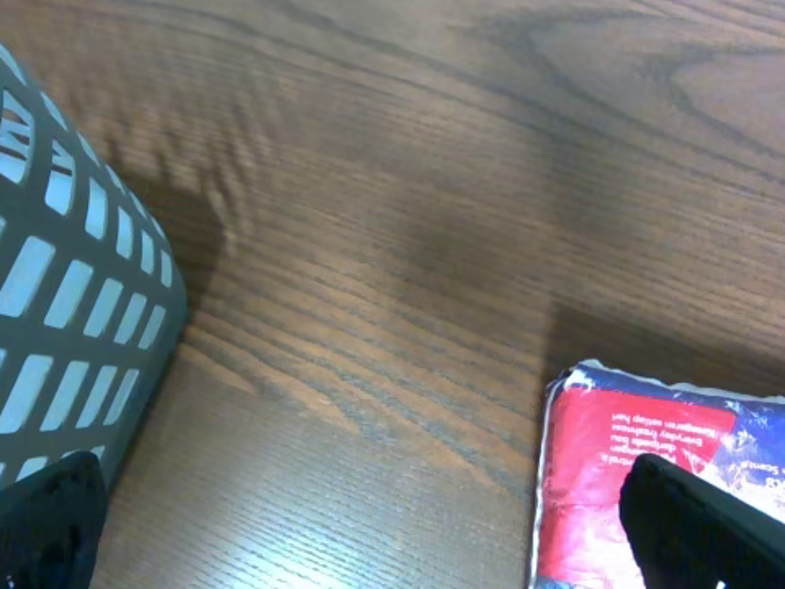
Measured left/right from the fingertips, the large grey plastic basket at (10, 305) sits 10.1cm left.
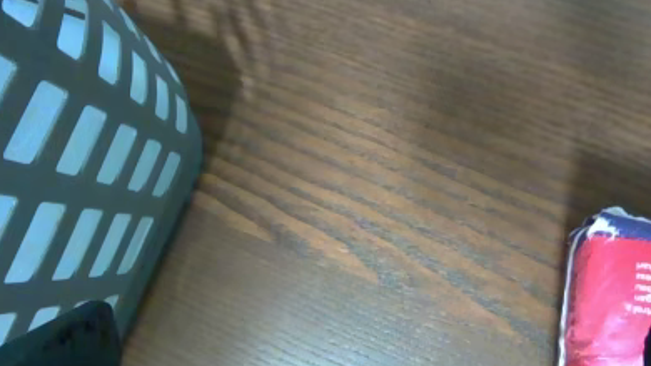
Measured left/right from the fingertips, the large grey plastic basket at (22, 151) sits 10.1cm left.
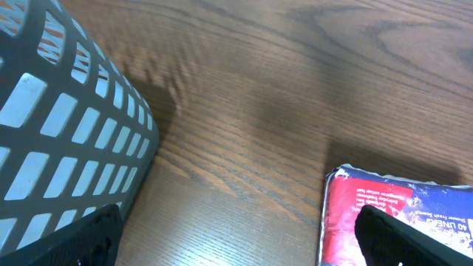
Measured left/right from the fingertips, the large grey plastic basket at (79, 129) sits 9.9cm left.
